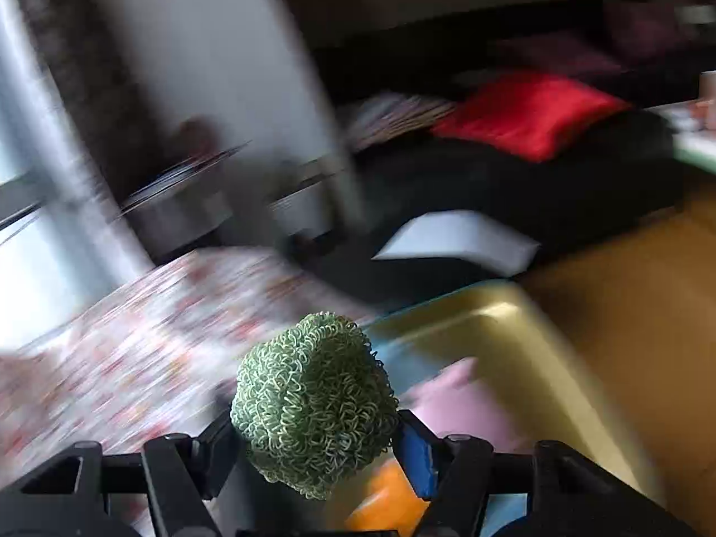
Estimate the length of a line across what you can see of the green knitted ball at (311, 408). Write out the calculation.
Actual span ≈ 5.0 cm
Edge pixels: (247, 446), (383, 368)
Span in the image = √((383 - 247)² + (446 - 368)²) = 157 px
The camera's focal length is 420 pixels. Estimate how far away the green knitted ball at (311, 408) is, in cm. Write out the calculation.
Distance from the camera = focal length × actual span / span in the image = 420 × 5.0 / 157 = 13.4 cm
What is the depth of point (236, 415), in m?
0.13
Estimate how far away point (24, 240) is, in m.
1.24
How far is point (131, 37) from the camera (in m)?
0.95
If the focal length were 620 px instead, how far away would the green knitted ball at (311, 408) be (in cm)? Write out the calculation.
Distance from the camera = focal length × actual span / span in the image = 620 × 5.0 / 157 = 19.7 cm
